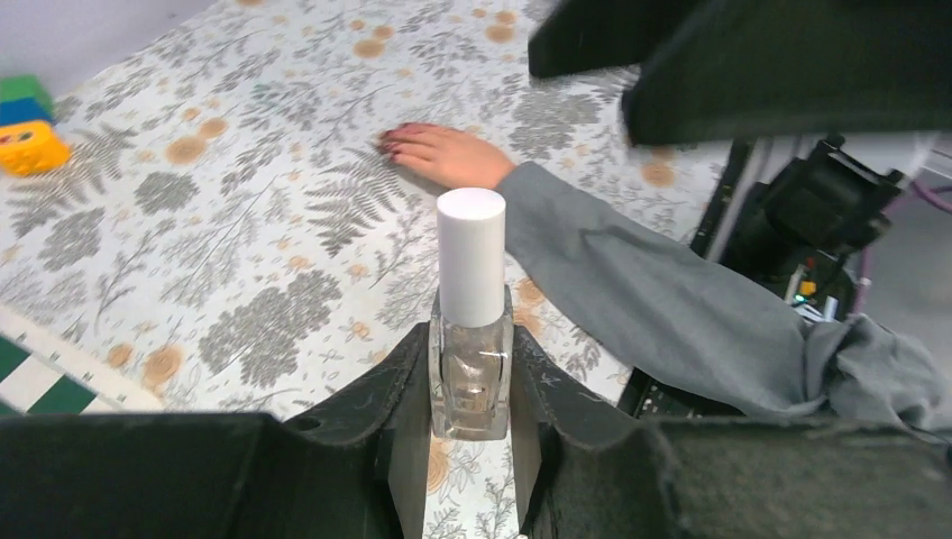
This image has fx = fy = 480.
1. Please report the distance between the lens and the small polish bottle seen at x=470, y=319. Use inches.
Around 4.5 inches.
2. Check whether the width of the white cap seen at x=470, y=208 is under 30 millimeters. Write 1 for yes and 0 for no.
1
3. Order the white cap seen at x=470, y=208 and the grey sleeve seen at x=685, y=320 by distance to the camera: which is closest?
The white cap is closest.
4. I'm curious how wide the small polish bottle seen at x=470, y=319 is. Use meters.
Looks like 0.020 meters.
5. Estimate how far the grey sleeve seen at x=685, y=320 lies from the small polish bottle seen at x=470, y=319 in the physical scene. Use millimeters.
That's roughly 346 millimeters.
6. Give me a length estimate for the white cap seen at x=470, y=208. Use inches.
Estimated 1.3 inches.
